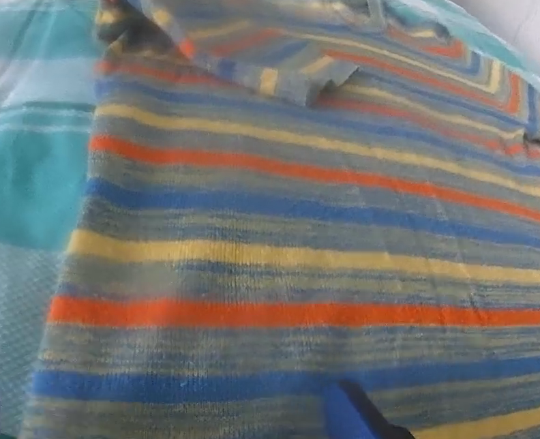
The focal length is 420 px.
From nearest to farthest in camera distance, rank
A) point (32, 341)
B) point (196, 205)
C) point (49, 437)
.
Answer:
point (49, 437)
point (32, 341)
point (196, 205)

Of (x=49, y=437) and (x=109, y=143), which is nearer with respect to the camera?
(x=49, y=437)

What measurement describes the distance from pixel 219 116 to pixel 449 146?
0.16 meters

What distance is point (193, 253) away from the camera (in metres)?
0.15

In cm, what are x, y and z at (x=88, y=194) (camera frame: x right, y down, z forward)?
(-7.1, -1.1, 15.6)

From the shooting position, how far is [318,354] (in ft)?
0.45

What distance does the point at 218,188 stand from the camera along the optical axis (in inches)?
7.13

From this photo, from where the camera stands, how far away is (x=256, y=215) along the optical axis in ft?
0.58

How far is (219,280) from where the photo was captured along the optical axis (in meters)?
0.15

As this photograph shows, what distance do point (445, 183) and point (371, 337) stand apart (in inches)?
5.15

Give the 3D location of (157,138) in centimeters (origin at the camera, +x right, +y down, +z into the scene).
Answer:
(-5.2, -3.9, 19.4)

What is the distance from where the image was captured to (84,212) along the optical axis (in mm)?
151

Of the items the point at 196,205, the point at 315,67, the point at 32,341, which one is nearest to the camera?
the point at 32,341

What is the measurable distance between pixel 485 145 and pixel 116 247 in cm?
28.7

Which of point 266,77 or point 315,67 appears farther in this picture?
point 315,67

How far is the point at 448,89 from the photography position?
0.35 meters

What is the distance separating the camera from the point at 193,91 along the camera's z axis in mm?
234

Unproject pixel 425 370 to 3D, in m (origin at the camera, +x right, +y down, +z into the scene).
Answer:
(0.062, 0.054, 0.147)

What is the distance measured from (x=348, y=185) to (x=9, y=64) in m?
0.23

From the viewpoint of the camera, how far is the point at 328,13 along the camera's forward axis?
0.39 meters

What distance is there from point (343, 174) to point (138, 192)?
4.07 inches

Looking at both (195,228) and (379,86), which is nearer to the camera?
(195,228)

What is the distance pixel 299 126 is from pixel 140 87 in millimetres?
91
